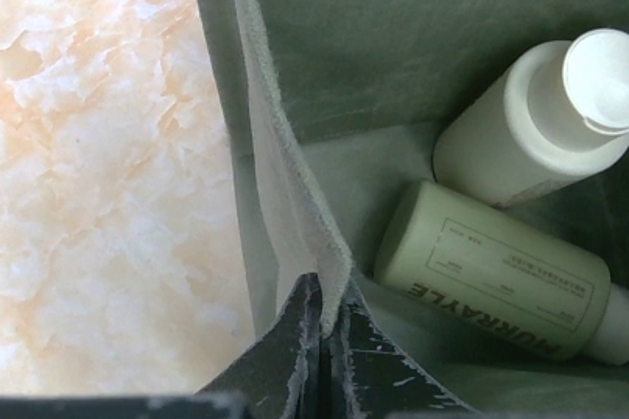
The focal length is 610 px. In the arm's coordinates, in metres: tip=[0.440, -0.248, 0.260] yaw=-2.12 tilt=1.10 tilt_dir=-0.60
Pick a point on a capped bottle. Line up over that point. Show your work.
Capped bottle: pixel (551, 122)
Going straight down, the gripper lands at: (329, 294)
Offset right in the image ≈ 0.108 m
Offset up in the image ≈ 0.087 m
Image right, in the arm's axes = (cos(yaw), sin(yaw)) = (cos(-2.12), sin(-2.12)) = (-0.522, -0.853)
Image up, in the arm's axes = (-sin(yaw), cos(yaw)) = (0.853, -0.522)
Move = offset right × image right + offset up × image up = 0.108 × (-0.522, -0.853) + 0.087 × (0.853, -0.522) = (0.018, -0.138) m
Target = tip + move = (0.440, -0.248) + (0.018, -0.138) = (0.458, -0.386) m
Distance to move = √(0.018² + (-0.138)²) = 0.139 m
Lined up before the move (within 0.02 m)? 0.139 ≥ 0.02, so no
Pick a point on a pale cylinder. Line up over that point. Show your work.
Pale cylinder: pixel (505, 293)
Going straight down, the gripper lands at: (329, 294)
Offset right in the image ≈ 0.108 m
Offset up in the image ≈ 0.018 m
Image right, in the arm's axes = (cos(yaw), sin(yaw)) = (cos(-2.12), sin(-2.12)) = (-0.522, -0.853)
Image up, in the arm's axes = (-sin(yaw), cos(yaw)) = (0.853, -0.522)
Move = offset right × image right + offset up × image up = 0.108 × (-0.522, -0.853) + 0.018 × (0.853, -0.522) = (-0.041, -0.102) m
Target = tip + move = (0.440, -0.248) + (-0.041, -0.102) = (0.399, -0.350) m
Distance to move = √((-0.041)² + (-0.102)²) = 0.110 m
Lined up before the move (within 0.02 m)? 0.110 ≥ 0.02, so no
